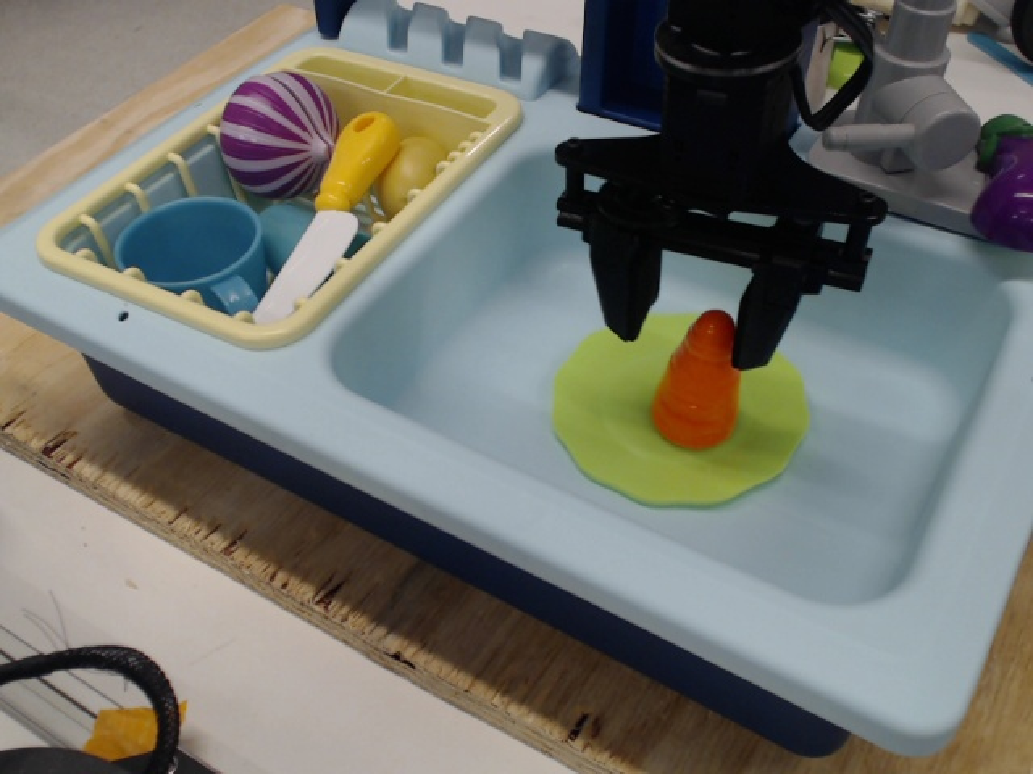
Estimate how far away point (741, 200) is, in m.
0.289
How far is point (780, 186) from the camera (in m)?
0.294
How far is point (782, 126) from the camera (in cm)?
30.4
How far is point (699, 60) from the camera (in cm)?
25.9
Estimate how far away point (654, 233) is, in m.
0.318
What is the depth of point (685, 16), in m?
0.261
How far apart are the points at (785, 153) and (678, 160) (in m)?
0.041
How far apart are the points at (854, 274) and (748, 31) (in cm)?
8.5
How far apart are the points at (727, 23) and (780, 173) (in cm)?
6.0
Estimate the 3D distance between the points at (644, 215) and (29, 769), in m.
0.241
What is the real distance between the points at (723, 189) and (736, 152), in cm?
1.3
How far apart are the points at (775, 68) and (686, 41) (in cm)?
2.5
